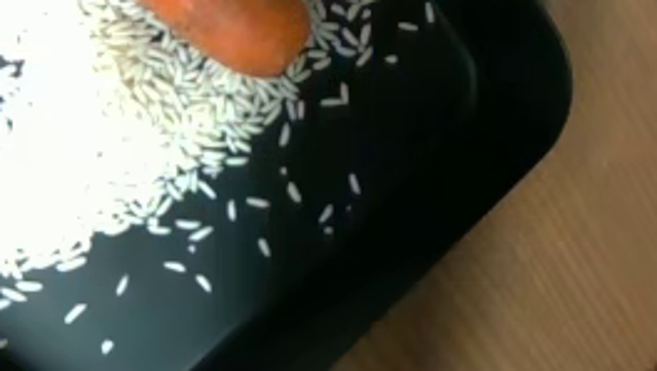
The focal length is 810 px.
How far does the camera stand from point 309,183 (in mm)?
249

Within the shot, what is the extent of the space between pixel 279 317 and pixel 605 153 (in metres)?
0.133

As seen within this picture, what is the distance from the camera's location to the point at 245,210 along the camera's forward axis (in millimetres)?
243

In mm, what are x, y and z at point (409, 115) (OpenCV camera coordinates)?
(26, -22, 256)

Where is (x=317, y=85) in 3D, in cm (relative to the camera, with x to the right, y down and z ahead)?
(-0.2, -2.9, 24.4)

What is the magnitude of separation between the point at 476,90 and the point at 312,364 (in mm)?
103

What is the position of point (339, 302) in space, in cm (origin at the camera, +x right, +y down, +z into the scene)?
(0.4, 3.4, 23.4)

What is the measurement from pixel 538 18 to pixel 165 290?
0.131 m

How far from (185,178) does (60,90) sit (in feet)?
0.128

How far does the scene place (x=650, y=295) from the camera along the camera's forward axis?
1.004 feet

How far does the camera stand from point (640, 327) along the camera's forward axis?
1.006 feet

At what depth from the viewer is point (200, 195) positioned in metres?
0.238

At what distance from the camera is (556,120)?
0.753 feet

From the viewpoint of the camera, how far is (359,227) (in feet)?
0.834

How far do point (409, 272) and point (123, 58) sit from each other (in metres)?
0.095

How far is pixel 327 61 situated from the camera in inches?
9.61

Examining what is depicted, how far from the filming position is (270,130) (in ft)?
0.793
